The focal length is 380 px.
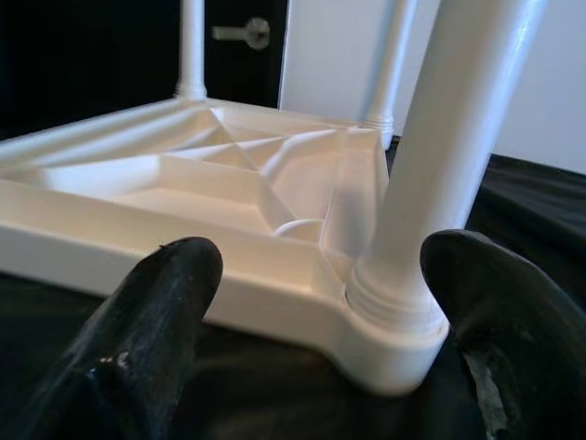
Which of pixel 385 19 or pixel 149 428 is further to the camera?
pixel 385 19

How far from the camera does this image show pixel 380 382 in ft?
0.574

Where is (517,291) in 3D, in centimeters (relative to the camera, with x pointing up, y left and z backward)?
(-1.3, -4.1, -6.8)

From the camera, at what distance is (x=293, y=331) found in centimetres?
19.5

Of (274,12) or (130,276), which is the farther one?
(274,12)

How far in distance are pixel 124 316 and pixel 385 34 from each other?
0.727 m

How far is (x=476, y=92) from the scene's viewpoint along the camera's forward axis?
136mm

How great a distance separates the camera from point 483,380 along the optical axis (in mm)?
75

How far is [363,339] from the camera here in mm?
170

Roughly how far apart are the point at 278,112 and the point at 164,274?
1.938 ft

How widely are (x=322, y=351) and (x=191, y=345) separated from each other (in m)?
0.125

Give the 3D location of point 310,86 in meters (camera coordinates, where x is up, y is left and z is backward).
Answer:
(0.264, -0.034, -0.739)

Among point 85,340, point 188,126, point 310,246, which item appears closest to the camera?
point 85,340

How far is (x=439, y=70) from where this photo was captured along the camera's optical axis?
0.138 m

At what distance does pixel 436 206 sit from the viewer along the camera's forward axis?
0.152 m

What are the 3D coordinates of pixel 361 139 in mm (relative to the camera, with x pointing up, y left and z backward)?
(121, -102, -557)

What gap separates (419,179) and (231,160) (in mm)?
274

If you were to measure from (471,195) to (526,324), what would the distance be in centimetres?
10.4

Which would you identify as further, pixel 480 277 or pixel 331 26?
pixel 331 26

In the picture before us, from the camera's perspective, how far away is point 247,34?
2.563ft

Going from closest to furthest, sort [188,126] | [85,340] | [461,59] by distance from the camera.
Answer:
[85,340], [461,59], [188,126]

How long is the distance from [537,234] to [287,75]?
544 millimetres

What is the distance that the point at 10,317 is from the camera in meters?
0.196
